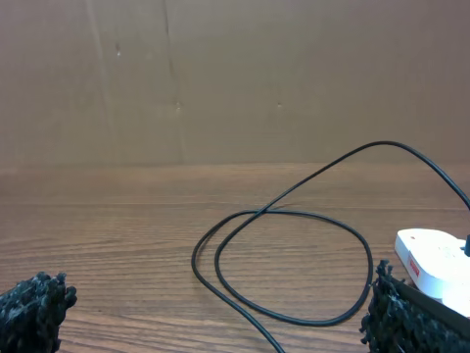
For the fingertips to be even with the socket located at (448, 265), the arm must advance 14.6 centimetres.
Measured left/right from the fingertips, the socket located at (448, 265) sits 19.8 centimetres to the right.
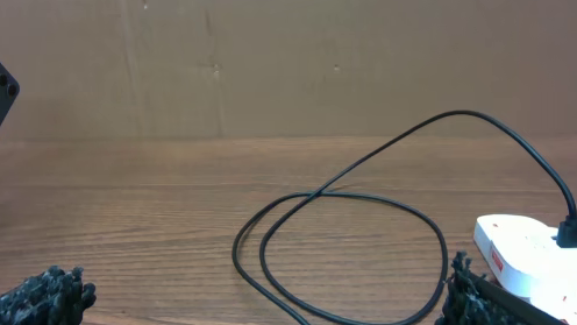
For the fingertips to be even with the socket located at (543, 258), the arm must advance 14.5 centimetres.
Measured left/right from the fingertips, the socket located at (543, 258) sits 20.0 centimetres to the right.
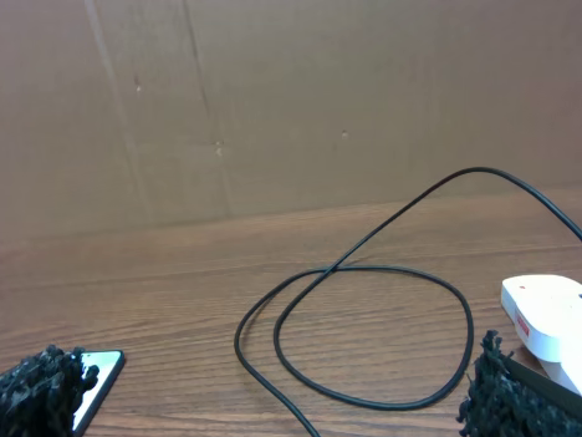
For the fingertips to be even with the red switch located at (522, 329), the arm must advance 16.7 centimetres.
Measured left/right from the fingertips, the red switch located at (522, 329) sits 18.0 centimetres to the right.
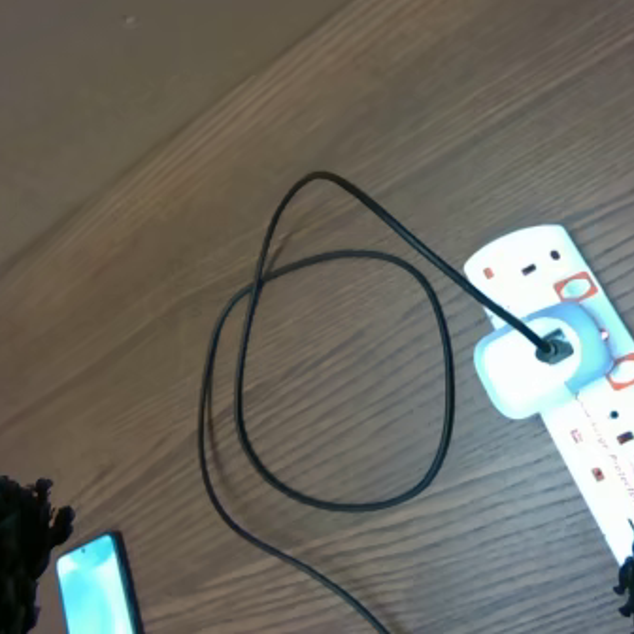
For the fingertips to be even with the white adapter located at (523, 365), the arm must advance 21.2 centimetres.
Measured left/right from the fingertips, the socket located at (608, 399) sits 14.2 centimetres to the right.
